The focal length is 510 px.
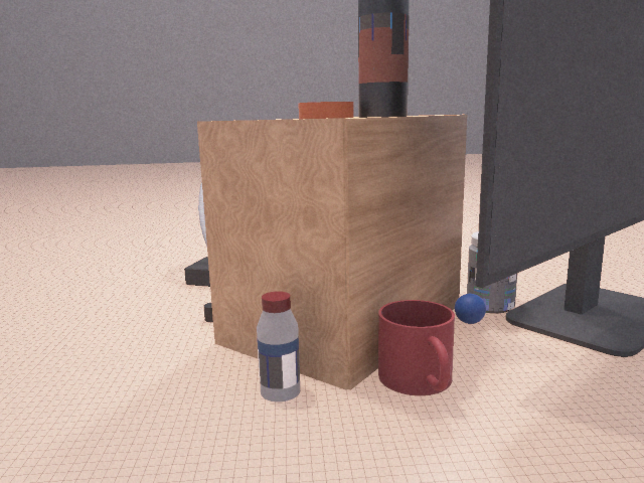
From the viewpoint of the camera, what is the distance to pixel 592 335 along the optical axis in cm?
64.9

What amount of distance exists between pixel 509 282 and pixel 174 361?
47.7 cm

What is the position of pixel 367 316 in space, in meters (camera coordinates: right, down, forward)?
(0.051, 0.083, 0.563)

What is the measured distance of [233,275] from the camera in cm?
62.4

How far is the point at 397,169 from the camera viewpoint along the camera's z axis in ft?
1.895

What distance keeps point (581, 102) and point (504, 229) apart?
7.74 inches

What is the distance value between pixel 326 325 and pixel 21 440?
1.025 ft

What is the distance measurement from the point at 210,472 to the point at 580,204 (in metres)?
0.517

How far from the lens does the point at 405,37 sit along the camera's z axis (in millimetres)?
592

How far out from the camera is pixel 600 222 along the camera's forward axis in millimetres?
679

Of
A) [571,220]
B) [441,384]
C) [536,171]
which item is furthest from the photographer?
[571,220]

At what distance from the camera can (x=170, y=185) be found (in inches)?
91.40

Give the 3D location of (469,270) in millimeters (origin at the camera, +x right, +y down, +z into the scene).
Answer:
(222, 43, 766)

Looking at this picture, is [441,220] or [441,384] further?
[441,220]

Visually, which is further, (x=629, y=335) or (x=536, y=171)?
(x=629, y=335)

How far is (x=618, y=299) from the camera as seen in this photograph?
2.528 ft

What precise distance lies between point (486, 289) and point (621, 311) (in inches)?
7.45

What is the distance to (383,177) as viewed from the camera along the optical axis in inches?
21.81

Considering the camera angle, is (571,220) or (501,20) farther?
(571,220)

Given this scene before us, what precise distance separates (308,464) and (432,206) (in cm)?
36.4

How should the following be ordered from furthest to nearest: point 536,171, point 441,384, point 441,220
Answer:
point 441,220, point 536,171, point 441,384

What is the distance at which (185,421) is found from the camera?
0.504 m

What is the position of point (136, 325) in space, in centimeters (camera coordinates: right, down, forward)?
(-27.1, 12.3, 74.3)
